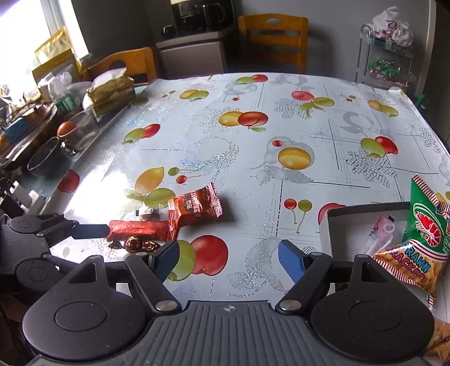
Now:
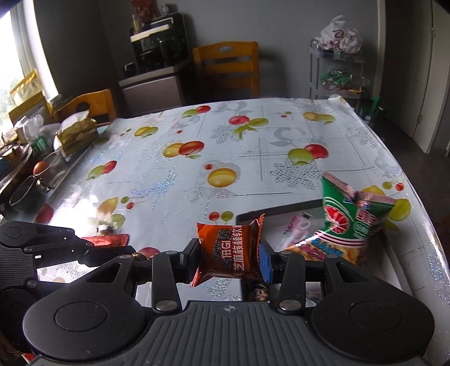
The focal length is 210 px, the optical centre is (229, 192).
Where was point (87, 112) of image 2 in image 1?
[124, 69]
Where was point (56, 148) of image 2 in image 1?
[86, 106]
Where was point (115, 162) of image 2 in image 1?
[158, 125]
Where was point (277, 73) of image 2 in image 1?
[324, 52]
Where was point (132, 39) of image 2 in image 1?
[172, 2]
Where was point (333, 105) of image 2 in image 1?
[394, 98]
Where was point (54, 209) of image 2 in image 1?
[80, 176]
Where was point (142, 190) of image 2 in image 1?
[196, 162]
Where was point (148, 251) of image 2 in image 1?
[212, 239]
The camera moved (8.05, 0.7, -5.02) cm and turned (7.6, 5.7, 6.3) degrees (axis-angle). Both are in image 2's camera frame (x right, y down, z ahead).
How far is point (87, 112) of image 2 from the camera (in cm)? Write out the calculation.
Same point in image 1: (124, 69)
Lens distortion: too large to triangulate
Depth ≈ 55.0 cm
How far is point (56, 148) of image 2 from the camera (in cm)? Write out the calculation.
Same point in image 1: (86, 106)
Lens distortion: too large to triangulate
Depth ≈ 49.7 cm
